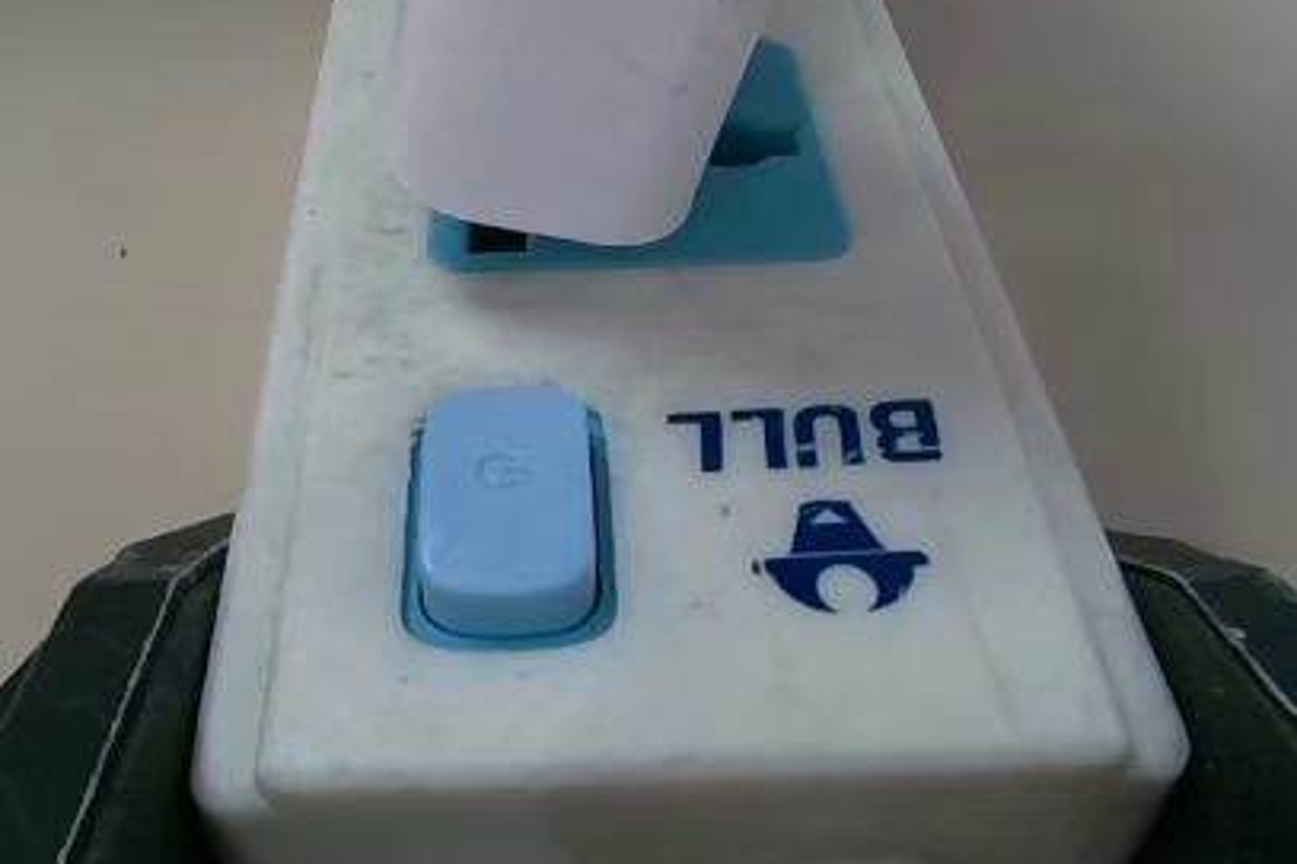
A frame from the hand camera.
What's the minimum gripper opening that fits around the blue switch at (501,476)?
Approx. 1.1 cm
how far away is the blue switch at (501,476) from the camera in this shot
Approx. 7.7 cm
